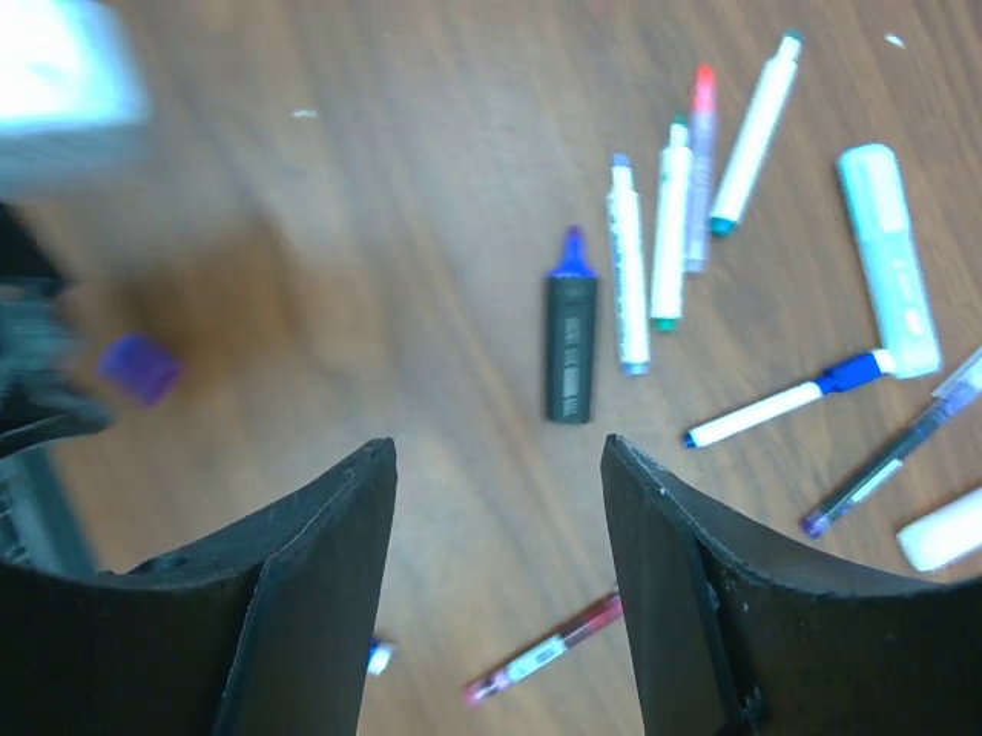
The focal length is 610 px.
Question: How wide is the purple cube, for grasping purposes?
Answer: Approx. 3.4 cm

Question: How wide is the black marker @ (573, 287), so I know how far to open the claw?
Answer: Approx. 2.3 cm

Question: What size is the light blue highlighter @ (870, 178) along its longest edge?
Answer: Approx. 11.7 cm

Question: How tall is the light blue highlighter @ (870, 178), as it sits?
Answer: Approx. 1.7 cm

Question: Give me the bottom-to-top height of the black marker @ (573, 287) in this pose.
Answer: Approx. 1.7 cm

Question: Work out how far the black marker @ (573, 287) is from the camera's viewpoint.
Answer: Approx. 29.7 cm

